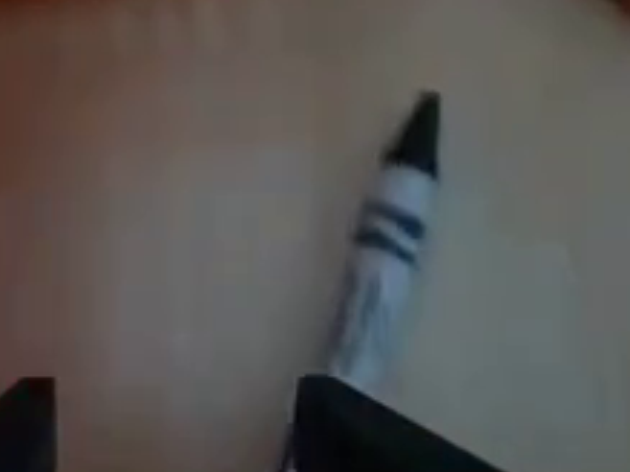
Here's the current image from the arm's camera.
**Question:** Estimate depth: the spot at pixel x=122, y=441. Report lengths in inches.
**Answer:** 5.2 inches.

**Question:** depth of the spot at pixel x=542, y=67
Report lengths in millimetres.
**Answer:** 144 millimetres.

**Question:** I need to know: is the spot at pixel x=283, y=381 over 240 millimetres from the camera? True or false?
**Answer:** False.

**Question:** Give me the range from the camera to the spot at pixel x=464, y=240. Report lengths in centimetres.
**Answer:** 13.8 centimetres.

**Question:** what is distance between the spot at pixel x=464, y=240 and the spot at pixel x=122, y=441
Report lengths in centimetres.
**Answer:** 5.6 centimetres.

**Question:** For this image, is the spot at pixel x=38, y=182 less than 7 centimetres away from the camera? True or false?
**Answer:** False.

